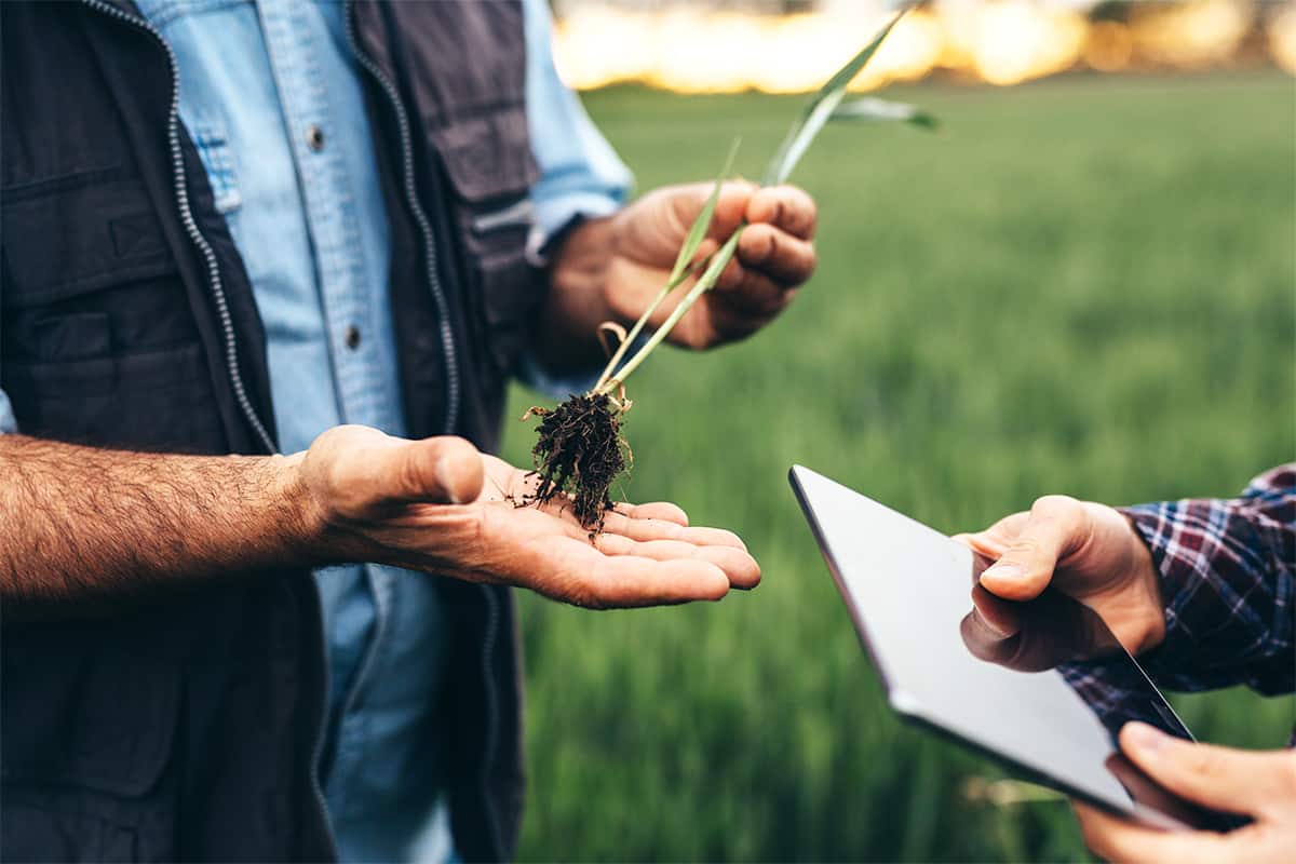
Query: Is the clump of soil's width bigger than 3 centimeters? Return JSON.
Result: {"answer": true}
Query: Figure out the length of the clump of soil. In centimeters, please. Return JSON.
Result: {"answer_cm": 6.1}
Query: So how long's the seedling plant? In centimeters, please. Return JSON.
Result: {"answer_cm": 27.7}
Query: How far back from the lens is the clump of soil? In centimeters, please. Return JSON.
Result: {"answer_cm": 68.9}
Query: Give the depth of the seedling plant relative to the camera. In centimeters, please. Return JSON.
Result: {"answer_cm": 70.5}
